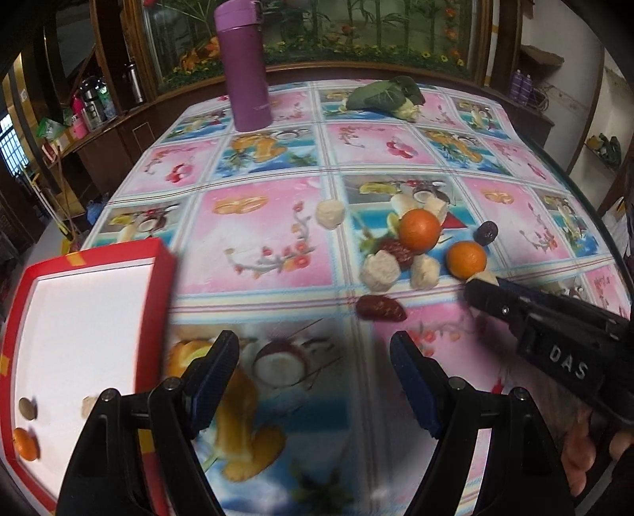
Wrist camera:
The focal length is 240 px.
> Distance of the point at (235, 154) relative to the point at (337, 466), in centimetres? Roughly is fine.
33 cm.
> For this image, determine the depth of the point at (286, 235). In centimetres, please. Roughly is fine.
19 cm.
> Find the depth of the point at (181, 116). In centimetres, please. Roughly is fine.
40 cm.
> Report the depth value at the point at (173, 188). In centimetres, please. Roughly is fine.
25 cm.
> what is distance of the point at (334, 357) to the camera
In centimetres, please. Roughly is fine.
14 cm.
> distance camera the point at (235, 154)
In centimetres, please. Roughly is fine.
28 cm.
